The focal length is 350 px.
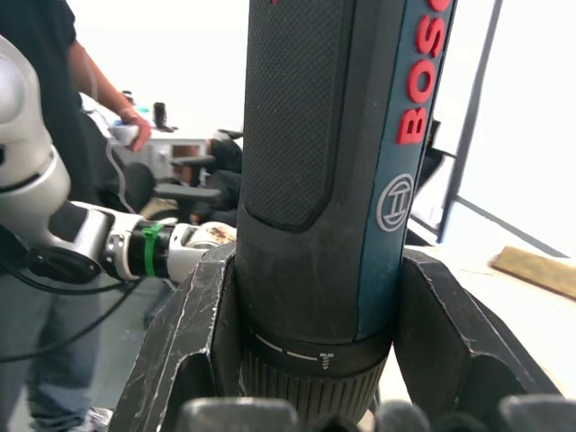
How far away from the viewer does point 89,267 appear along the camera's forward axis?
1.154 ft

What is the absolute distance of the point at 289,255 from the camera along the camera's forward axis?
6.7cm

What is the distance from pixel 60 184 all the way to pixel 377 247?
343 mm

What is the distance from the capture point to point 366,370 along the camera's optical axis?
7.8 cm

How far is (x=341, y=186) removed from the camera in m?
0.061

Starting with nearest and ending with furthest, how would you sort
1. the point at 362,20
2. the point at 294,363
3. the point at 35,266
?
the point at 362,20, the point at 294,363, the point at 35,266

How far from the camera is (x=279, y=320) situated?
0.239 ft

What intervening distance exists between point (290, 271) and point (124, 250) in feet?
1.121

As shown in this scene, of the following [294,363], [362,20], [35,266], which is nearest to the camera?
[362,20]

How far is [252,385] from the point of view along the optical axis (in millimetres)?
87

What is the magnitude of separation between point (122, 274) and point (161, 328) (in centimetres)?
34.4

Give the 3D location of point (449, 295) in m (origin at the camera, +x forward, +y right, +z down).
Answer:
(0.067, 0.030, 0.015)

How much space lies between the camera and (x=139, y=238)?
37.1cm

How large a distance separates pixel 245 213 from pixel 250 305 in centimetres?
2.0

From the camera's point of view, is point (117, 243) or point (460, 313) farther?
point (117, 243)

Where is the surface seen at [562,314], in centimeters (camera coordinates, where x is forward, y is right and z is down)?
(53.1, 41.1, 15.2)

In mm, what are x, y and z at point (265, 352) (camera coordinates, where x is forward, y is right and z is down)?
(78, -5, 31)

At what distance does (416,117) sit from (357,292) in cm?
3.4

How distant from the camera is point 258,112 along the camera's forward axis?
0.064m

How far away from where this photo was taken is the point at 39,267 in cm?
35.3

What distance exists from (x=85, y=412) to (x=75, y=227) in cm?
86.3

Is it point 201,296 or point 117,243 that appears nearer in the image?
point 201,296
